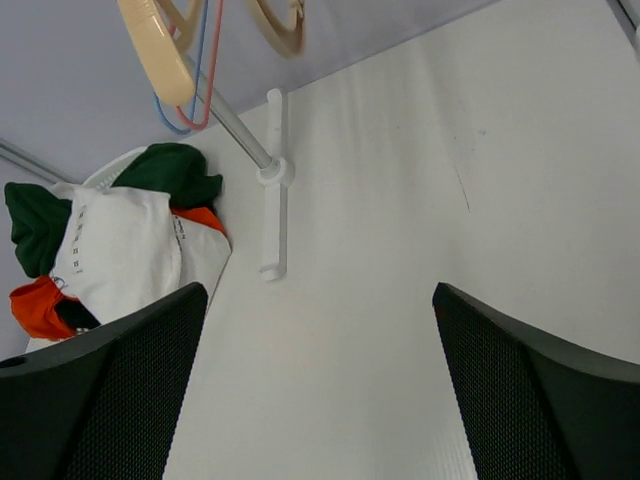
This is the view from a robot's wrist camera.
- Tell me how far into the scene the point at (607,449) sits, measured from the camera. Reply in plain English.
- 0.061 metres.
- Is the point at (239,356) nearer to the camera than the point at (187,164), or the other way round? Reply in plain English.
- The point at (239,356), by the look of it.
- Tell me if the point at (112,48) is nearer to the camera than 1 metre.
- yes
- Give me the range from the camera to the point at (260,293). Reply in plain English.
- Somewhere near 0.557 metres.
